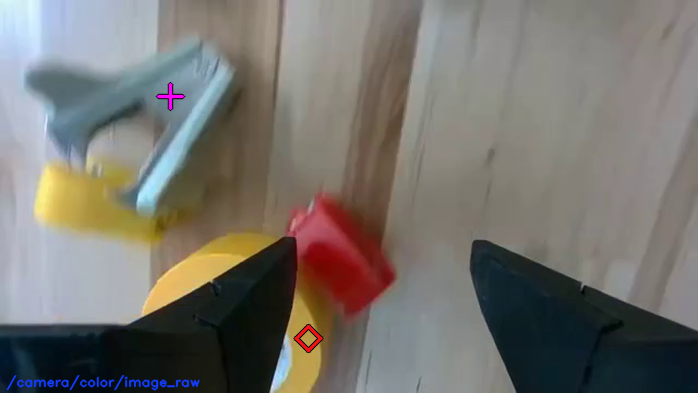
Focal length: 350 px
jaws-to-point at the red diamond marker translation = 23 millimeters left, 22 millimeters down, 9 millimeters back
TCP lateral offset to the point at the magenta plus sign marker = 66 millimeters left
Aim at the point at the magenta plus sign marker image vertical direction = Up
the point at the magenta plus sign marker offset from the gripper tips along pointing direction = 17 millimeters
